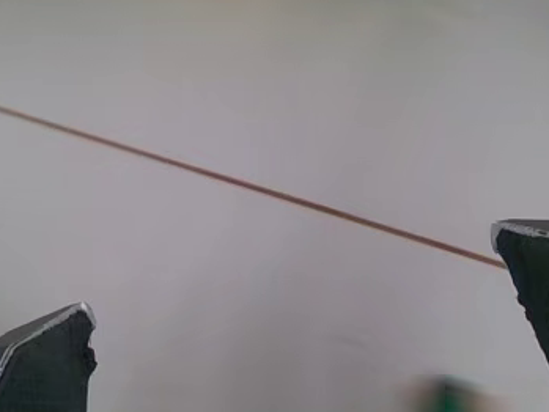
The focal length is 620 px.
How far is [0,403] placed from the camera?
69 mm

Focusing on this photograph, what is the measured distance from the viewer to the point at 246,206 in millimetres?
292

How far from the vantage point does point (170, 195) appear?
0.972 feet

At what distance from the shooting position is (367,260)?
0.272 metres

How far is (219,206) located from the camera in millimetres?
292

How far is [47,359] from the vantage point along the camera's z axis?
85 millimetres

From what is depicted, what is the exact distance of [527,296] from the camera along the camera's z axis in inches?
3.81

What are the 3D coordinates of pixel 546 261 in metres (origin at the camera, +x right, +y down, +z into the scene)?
(0.038, 0.008, 0.088)

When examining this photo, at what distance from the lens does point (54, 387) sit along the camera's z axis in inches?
3.32

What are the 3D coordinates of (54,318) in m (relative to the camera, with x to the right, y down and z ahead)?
(-0.035, 0.018, 0.095)

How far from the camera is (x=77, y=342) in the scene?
0.097 metres

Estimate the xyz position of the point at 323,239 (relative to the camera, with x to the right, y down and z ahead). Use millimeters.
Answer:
(22, 15, 279)
